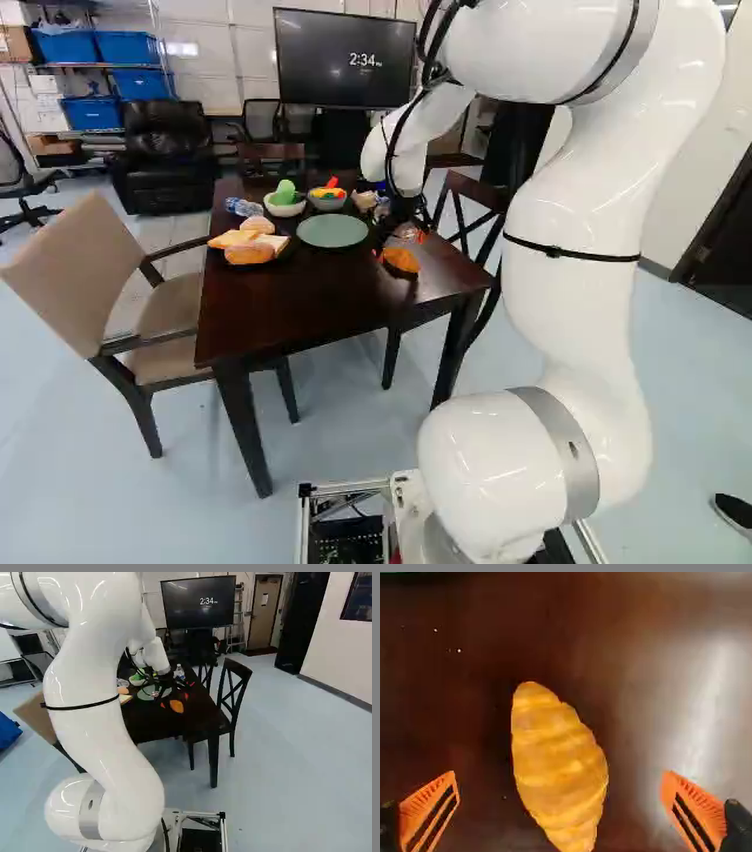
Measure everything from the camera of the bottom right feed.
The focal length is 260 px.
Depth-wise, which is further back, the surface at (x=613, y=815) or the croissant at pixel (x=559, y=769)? surface at (x=613, y=815)
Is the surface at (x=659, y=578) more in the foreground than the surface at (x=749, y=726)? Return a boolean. True
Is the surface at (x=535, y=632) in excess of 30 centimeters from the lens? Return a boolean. False
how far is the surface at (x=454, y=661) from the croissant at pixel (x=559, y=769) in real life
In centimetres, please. 10.8
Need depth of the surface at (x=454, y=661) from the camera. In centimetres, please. 18.7
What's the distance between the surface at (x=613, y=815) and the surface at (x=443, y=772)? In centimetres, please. 15.0
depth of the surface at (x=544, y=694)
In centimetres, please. 17.9
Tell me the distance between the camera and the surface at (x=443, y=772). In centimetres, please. 19.6
